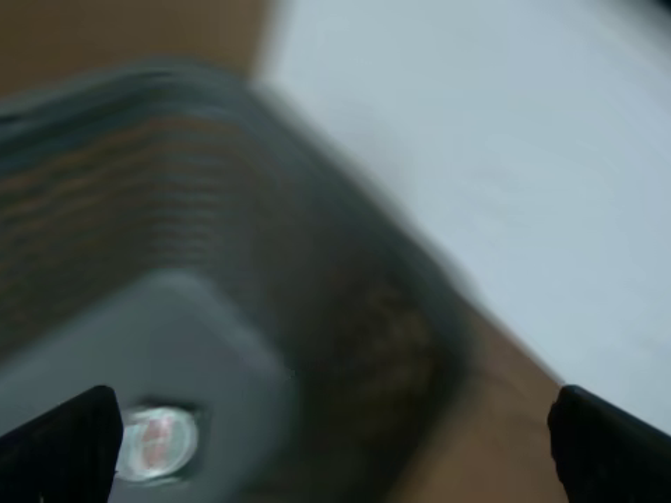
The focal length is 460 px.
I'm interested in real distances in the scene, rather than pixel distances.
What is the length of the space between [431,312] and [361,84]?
0.366 m

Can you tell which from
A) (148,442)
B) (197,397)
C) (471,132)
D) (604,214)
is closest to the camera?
(148,442)

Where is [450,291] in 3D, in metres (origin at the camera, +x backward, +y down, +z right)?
(-0.324, 0.028, 0.082)

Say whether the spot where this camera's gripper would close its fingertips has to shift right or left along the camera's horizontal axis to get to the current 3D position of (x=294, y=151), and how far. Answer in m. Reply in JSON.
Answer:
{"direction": "left", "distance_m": 0.029}

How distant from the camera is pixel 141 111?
327 millimetres

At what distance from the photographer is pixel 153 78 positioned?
319 millimetres

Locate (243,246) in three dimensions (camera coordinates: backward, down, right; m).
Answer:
(-0.417, -0.004, -0.084)

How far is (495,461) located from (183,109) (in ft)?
1.720

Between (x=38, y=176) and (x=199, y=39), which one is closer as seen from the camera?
(x=38, y=176)

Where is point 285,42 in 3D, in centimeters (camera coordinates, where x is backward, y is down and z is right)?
(-61.7, -28.5, -6.8)

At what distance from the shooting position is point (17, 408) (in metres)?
0.395

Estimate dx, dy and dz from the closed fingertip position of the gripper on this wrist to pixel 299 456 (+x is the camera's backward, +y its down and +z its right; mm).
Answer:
(-333, 160, -32)

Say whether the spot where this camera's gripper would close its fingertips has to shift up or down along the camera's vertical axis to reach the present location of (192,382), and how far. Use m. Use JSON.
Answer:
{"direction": "down", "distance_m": 0.098}

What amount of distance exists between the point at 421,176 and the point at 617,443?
54.8cm

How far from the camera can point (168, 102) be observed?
1.091ft

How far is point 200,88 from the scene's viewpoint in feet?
1.095

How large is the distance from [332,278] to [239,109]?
0.150 meters

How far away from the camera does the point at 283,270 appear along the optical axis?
0.404 meters

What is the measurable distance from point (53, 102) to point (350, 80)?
38.7cm

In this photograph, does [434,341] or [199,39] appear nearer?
[434,341]

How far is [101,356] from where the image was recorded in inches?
17.31

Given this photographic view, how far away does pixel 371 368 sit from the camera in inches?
14.76

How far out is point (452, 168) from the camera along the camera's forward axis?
0.565m

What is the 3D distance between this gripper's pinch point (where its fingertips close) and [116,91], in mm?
292

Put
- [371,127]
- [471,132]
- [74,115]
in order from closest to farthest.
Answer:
1. [74,115]
2. [471,132]
3. [371,127]

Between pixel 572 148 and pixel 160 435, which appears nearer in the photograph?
pixel 160 435

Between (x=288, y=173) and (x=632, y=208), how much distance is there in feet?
1.168
